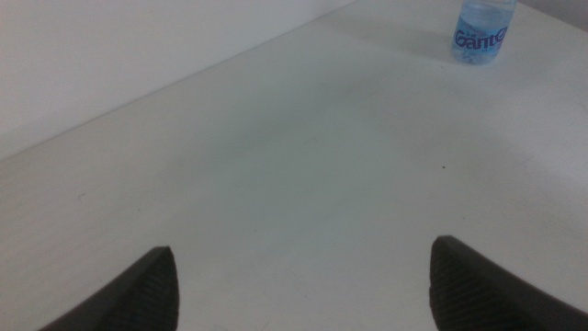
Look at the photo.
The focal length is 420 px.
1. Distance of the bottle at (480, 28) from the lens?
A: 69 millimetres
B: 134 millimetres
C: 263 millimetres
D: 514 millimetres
D
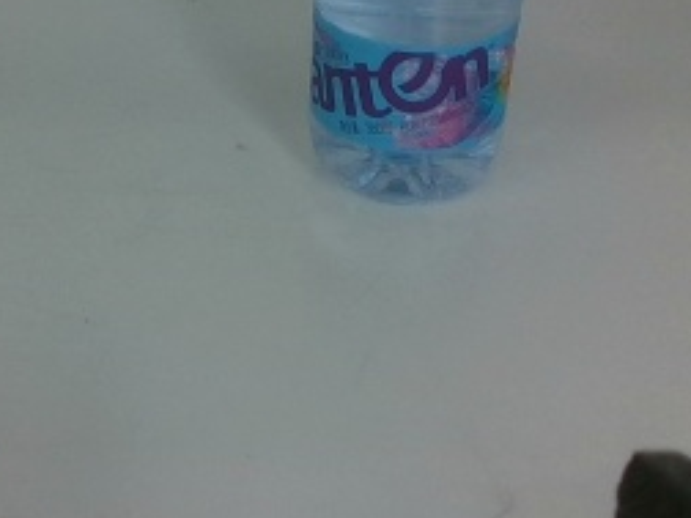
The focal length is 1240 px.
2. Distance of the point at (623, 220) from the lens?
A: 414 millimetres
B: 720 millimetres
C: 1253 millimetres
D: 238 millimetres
A
